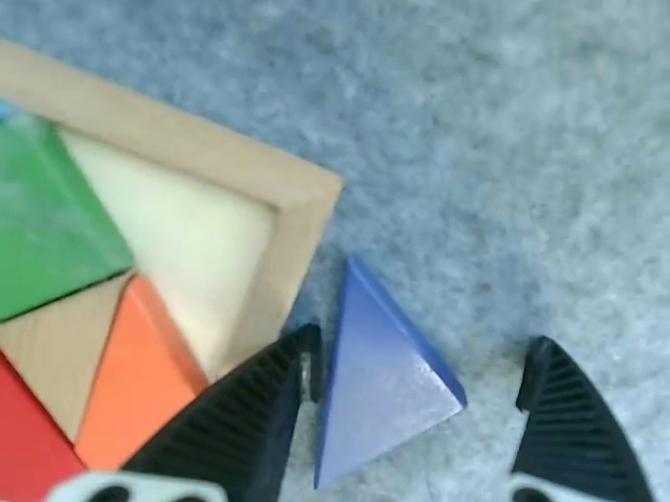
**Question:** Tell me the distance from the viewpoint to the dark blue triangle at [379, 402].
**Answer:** The depth is 11.5 centimeters.

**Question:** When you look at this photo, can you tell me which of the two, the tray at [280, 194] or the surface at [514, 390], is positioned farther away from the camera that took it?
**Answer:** The surface at [514, 390] is farther.

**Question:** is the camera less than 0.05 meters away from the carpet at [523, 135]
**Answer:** no

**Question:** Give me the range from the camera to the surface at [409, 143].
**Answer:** Depth: 10.1 centimeters.

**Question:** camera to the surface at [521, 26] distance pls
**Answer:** It's about 9.3 centimeters away.

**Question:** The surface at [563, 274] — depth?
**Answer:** Close to 11.1 centimeters.

